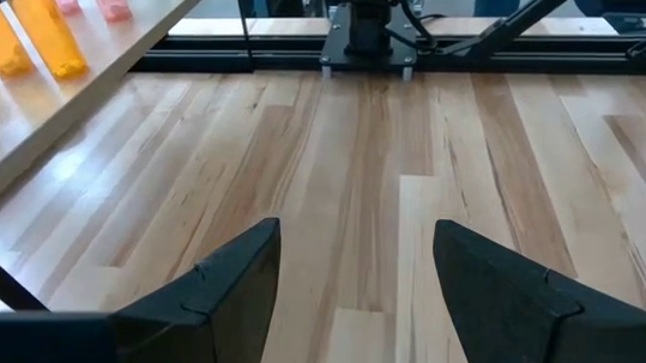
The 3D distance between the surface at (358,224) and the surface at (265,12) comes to 1.516 metres.
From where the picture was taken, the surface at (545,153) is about 0.393 metres away.
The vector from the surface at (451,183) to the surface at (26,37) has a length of 0.387 metres.
